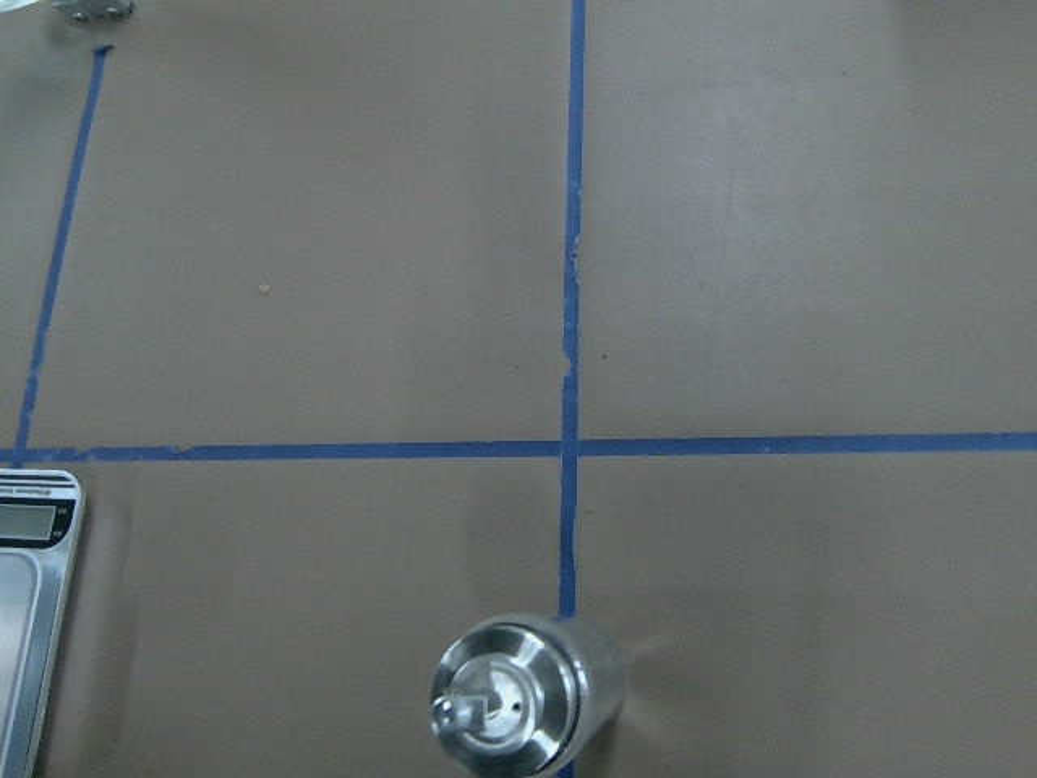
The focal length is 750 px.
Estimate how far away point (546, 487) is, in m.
0.447
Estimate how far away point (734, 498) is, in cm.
42.4
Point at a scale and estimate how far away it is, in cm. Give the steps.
Position in the image: (41, 501)
Endpoints: (41, 470), (41, 726)
Size in the image = 726 - 470 = 256 px
True size ≈ 15.9 cm
Distance from the camera = focal length * true size / size in the image = 750 * 15.9 / 256 = 46.6 cm
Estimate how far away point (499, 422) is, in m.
0.464
